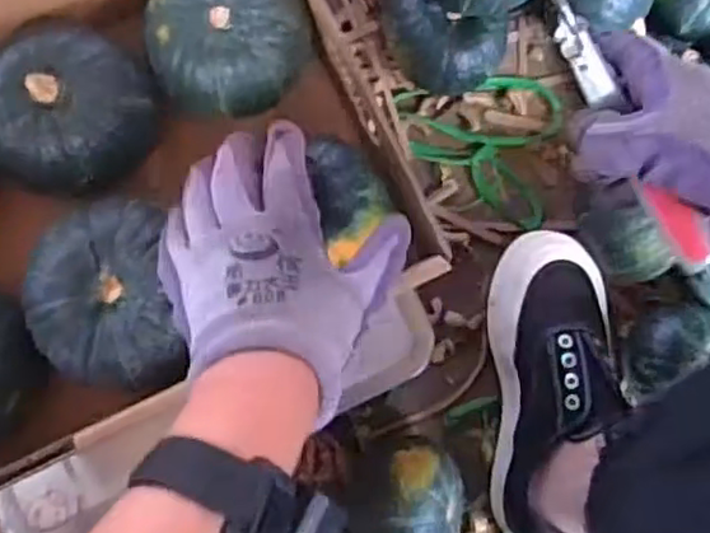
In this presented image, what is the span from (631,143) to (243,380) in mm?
209

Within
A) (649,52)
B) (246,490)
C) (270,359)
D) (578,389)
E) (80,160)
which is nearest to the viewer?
(246,490)

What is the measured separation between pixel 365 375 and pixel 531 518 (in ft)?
0.517

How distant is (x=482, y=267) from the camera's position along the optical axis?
2.024 ft

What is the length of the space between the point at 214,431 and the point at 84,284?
6.52 inches

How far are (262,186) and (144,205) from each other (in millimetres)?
98

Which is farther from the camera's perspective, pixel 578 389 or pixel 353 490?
pixel 353 490

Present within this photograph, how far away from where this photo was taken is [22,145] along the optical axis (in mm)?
456

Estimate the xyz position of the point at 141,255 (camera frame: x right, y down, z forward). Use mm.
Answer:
(-118, -7, 449)

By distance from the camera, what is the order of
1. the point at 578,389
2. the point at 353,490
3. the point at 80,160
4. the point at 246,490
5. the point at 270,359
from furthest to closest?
the point at 353,490
the point at 578,389
the point at 80,160
the point at 270,359
the point at 246,490

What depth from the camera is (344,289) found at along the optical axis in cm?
37.3

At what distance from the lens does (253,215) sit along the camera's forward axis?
0.389m

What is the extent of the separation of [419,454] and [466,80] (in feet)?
0.896

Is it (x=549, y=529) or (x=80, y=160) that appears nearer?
(x=80, y=160)

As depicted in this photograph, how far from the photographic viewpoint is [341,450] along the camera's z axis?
604 mm

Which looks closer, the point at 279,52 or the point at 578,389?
the point at 279,52

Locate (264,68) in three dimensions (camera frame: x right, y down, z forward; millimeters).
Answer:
(-54, -118, 467)

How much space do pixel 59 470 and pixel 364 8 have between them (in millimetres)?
400

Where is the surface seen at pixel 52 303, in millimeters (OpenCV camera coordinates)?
(-166, 20, 448)

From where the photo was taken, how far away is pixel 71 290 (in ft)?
1.469

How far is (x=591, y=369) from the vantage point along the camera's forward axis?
0.542 meters

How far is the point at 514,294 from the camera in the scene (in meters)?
0.573

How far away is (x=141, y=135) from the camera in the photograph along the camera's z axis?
0.491 m
